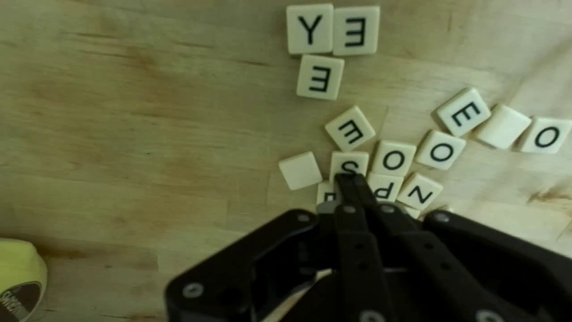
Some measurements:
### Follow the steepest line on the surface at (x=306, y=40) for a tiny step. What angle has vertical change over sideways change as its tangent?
1 degree.

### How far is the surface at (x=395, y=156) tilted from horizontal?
1 degree.

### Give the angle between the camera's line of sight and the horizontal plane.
58 degrees.

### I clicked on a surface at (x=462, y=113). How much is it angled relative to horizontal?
1 degree.

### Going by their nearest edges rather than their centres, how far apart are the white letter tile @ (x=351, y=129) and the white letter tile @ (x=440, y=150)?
25 millimetres.

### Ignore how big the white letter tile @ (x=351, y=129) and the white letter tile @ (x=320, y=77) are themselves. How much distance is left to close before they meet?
10 millimetres.

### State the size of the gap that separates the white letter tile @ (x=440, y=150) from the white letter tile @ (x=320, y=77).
51 millimetres.

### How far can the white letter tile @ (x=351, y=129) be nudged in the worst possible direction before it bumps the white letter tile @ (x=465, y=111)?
30 millimetres.

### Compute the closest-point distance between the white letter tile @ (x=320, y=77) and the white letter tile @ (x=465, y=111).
48 millimetres.

